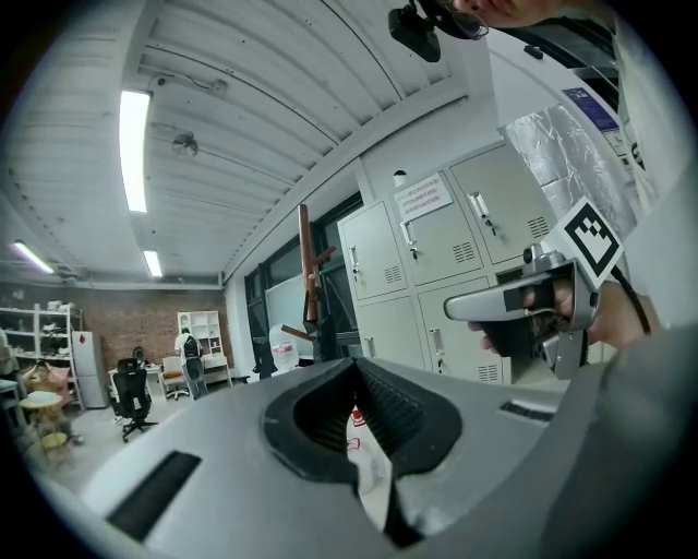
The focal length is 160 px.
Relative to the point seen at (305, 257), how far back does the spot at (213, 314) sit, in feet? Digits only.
9.7
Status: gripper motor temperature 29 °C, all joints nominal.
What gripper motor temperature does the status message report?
The gripper motor temperature is reported as 29 °C.
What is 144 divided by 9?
144 divided by 9 is 16.
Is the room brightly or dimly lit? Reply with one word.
Brightly
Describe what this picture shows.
A fisheye view from a gripper shows a workshop-like room with grey lockers, shelves, office chairs and a brick wall, while a person on the right holds another device with a black-and-white square marker.
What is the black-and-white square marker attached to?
The handheld device on the right
